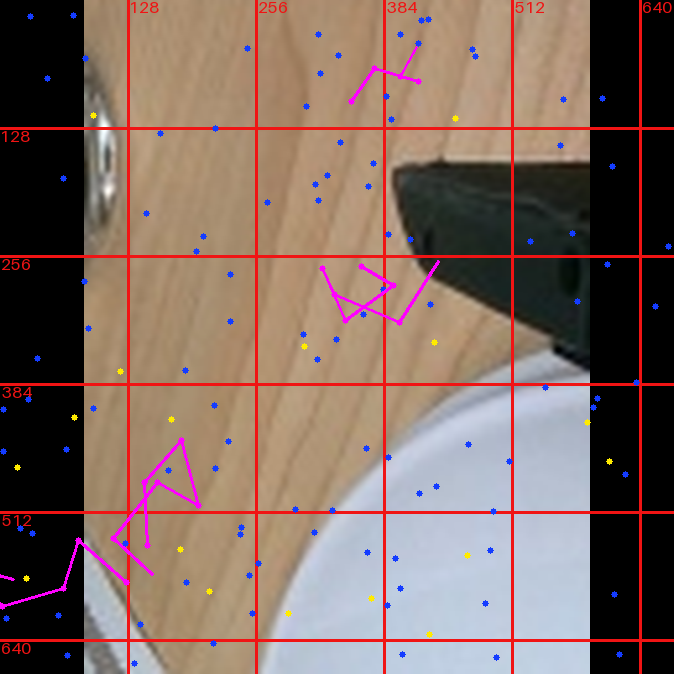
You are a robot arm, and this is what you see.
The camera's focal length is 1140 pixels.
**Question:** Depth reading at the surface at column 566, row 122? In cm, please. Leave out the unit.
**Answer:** 15.4

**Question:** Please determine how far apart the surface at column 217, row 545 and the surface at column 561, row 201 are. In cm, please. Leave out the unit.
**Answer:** 18.0

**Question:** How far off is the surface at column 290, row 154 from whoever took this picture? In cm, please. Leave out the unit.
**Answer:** 20.5

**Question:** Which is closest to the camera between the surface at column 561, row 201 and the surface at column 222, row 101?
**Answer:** surface at column 561, row 201

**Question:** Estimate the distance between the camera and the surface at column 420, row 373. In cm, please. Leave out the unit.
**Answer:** 18.8

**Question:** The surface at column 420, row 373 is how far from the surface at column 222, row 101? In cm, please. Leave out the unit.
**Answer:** 6.9

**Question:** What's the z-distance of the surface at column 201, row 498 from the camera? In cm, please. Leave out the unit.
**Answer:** 24.8

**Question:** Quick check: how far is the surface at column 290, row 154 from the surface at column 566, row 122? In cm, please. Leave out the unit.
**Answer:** 6.5

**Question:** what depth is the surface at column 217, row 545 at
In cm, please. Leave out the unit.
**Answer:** 24.8

